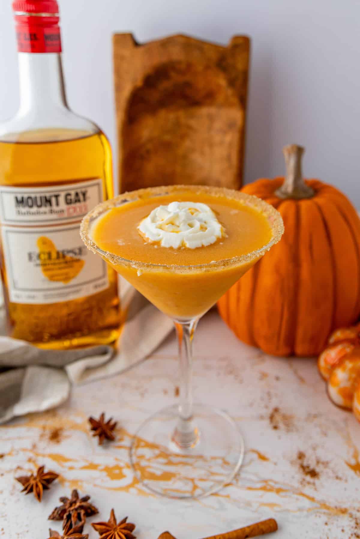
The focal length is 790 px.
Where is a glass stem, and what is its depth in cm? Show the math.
Pixel: (185, 389)
Endpoints: (185, 448), (187, 320)
Apparent size = √((187 - 185)² + (448 - 320)²) = 128 px
Physical size ≈ 7.8 cm
Distance = focal length · physical size / apparent size = 790 · 7.8 / 128 = 48.1 cm
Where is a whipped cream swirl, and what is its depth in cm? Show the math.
Pixel: (182, 226)
Endpoints: (139, 226), (223, 227)
Apparent size = √((223 - 139)² + (227 - 226)²) = 84 px
Physical size ≈ 4.4 cm
Distance = focal length · physical size / apparent size = 790 · 4.4 / 84 = 41.4 cm
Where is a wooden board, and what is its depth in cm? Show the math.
Pixel: (180, 111)
Endpoints: (180, 183), (181, 35)
Apparent size = √((181 - 180)² + (183 - 35)²) = 148 px
Physical size ≈ 11.6 cm
Distance = focal length · physical size / apparent size = 790 · 11.6 / 148 = 61.9 cm
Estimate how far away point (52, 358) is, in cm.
52.4
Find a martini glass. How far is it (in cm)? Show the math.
Pixel: (186, 425)
Endpoints: (180, 185), (188, 496)
Apparent size = √((188 - 180)² + (496 - 185)²) = 311 px
Physical size ≈ 18.1 cm
Distance = focal length · physical size / apparent size = 790 · 18.1 / 311 = 46.0 cm
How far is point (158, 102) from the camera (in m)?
0.622
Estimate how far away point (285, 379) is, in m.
0.520
